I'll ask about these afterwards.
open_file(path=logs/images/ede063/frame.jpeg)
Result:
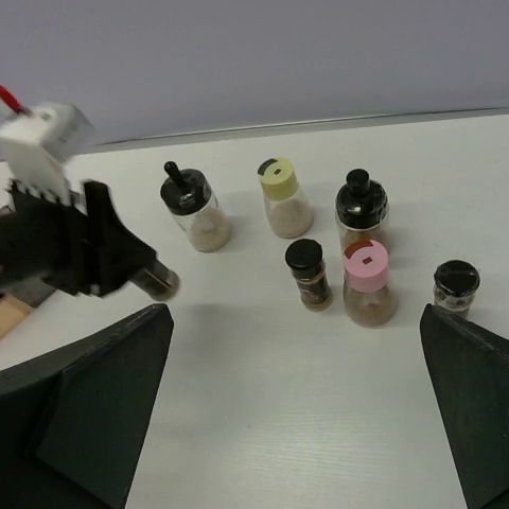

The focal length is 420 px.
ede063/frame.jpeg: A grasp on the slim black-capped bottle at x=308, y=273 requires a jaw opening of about 3.3 cm.
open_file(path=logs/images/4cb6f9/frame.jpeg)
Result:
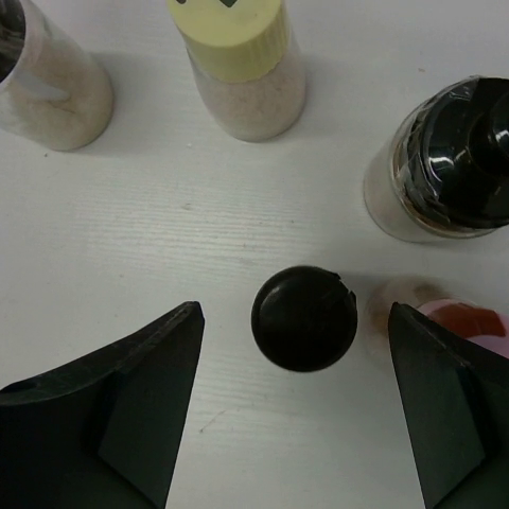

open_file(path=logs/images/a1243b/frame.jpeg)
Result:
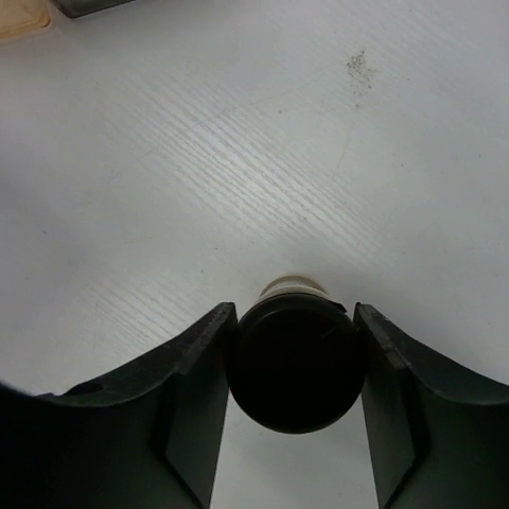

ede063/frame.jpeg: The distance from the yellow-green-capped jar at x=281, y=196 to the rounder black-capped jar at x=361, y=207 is 11.3 cm.
